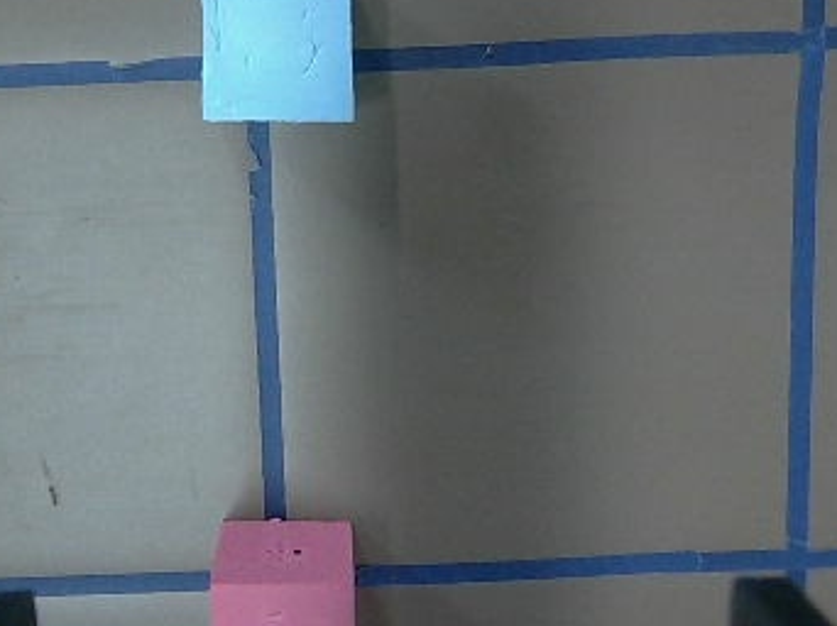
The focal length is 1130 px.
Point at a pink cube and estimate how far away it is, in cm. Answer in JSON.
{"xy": [285, 624], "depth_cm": 48.4}
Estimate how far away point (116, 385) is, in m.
0.52
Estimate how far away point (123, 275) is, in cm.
51.3
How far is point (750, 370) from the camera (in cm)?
51.3
